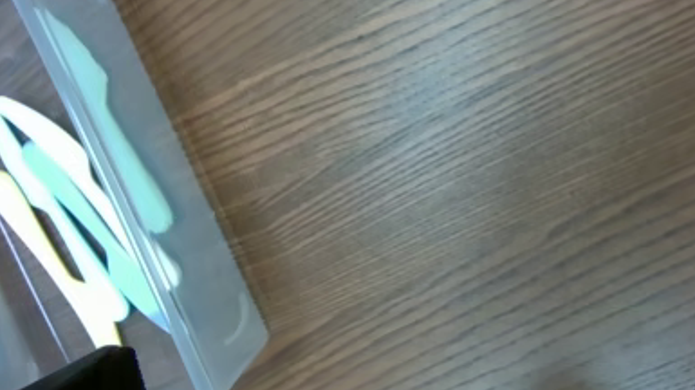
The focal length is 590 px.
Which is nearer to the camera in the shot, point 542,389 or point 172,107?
point 542,389

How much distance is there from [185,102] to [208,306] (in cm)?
13.4

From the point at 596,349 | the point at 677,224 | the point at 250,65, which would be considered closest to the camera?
the point at 677,224

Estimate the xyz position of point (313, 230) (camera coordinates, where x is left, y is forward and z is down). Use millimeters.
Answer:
(21, 388, 22)

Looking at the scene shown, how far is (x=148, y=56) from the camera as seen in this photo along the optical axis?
0.40 m

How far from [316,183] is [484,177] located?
0.11 meters

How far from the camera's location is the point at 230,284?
0.40m

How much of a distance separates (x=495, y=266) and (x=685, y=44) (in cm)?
16.9

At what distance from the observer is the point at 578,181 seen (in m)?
0.33

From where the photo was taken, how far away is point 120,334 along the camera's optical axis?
44.2 centimetres

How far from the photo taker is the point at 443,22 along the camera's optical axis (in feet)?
1.12

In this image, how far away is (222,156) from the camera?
398 millimetres

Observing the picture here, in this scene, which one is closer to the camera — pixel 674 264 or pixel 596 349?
pixel 674 264

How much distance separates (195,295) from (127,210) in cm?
7.8

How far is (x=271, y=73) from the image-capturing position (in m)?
0.38

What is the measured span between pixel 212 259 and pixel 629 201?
263 millimetres

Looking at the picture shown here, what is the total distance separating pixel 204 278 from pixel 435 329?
0.15m

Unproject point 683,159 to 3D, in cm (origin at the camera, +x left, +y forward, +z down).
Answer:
(-19.2, 31.6, -2.0)

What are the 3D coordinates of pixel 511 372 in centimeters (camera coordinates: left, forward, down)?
(-10.4, 36.7, 11.2)

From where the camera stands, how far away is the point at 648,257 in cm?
33.0

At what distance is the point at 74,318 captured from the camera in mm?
453

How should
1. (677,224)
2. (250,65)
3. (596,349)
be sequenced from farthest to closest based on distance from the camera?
1. (250,65)
2. (596,349)
3. (677,224)

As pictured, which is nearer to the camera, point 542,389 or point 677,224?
point 677,224
